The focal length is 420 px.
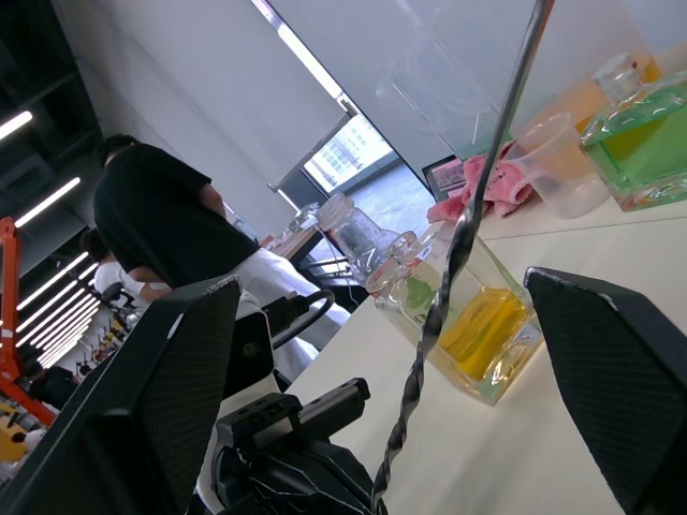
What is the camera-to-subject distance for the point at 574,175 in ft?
1.395

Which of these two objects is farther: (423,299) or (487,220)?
(487,220)

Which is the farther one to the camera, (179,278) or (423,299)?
(179,278)

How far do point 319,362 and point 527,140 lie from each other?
1.385 feet

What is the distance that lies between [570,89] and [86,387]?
0.548m

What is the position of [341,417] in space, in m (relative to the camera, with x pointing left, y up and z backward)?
(0.001, -0.084, -0.215)

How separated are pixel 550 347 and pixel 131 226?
111.8 cm

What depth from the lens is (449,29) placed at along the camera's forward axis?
505mm

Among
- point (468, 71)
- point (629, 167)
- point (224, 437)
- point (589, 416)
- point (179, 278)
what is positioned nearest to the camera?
point (589, 416)

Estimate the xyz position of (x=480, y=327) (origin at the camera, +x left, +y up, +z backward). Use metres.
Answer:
(-0.105, -0.056, -0.323)

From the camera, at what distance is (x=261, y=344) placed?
0.699 feet

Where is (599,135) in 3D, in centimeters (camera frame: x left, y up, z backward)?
(-22.3, 10.4, -36.3)

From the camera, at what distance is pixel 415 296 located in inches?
12.42

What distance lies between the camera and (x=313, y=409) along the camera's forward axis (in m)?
0.211

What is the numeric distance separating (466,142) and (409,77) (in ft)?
0.443

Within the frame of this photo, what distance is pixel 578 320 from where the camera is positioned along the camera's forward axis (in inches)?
3.21

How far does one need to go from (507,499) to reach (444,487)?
5.2 centimetres

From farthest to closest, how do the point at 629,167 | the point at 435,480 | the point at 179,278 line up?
the point at 179,278 > the point at 629,167 > the point at 435,480

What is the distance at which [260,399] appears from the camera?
0.217 metres

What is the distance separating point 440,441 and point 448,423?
0.017m

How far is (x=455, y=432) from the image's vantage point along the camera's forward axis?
1.086ft

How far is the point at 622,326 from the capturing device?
0.068 metres

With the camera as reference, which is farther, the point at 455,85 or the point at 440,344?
the point at 455,85
